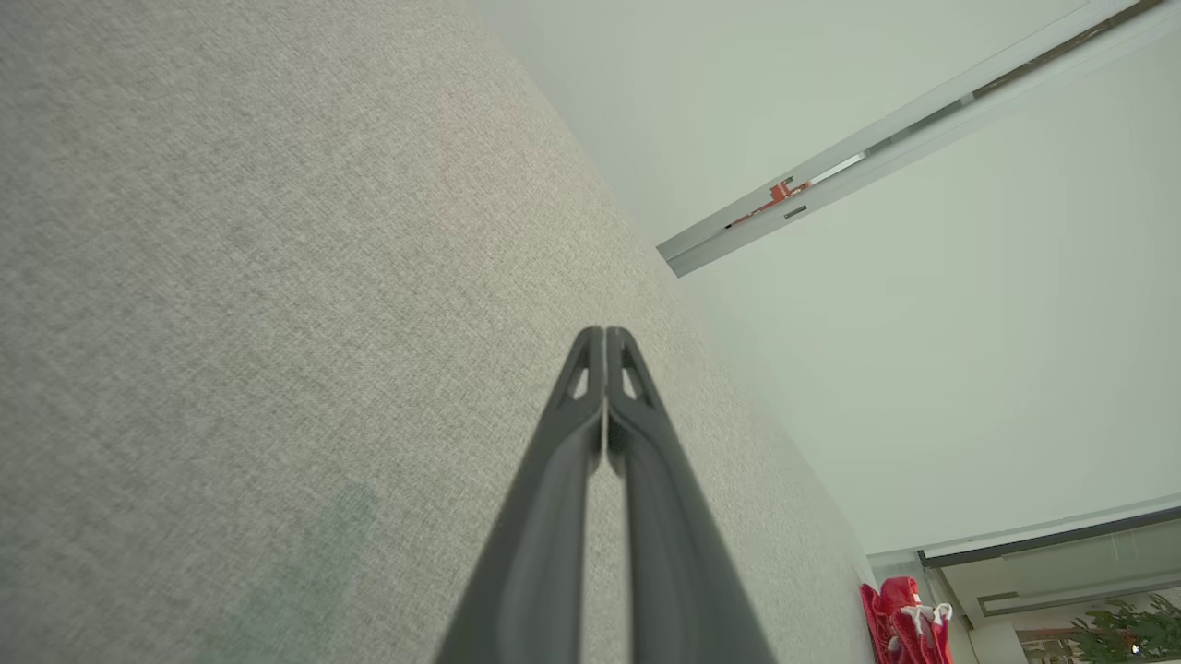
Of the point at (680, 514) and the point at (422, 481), the point at (680, 514) is higher.
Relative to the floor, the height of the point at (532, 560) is 4.4 inches.
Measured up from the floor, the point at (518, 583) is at 4.4 inches.
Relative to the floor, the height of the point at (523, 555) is 4.4 inches.
